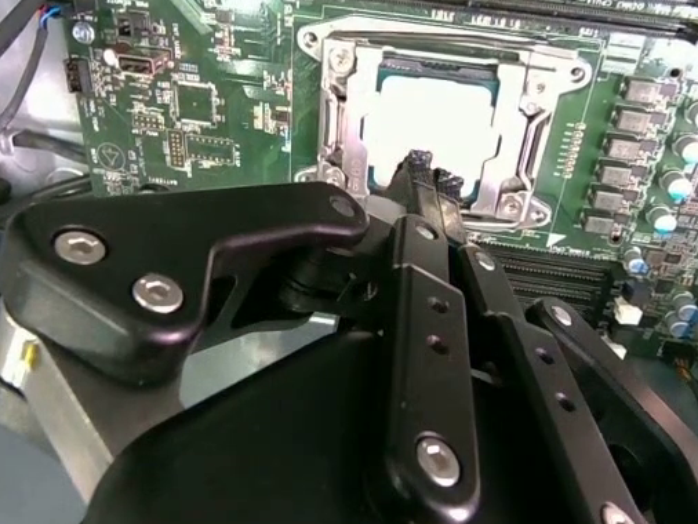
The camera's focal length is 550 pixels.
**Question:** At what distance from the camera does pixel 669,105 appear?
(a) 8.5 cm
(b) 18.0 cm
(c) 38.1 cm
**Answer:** (b) 18.0 cm

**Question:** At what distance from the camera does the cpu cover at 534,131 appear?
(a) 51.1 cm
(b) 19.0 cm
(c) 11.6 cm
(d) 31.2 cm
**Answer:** (b) 19.0 cm

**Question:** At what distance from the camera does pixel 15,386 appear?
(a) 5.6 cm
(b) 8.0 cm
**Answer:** (b) 8.0 cm

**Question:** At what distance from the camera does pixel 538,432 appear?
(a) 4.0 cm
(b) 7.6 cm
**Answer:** (b) 7.6 cm

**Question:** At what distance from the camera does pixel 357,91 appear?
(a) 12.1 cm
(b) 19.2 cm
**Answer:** (b) 19.2 cm

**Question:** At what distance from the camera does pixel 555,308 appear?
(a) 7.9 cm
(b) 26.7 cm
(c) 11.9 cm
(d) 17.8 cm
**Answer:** (c) 11.9 cm

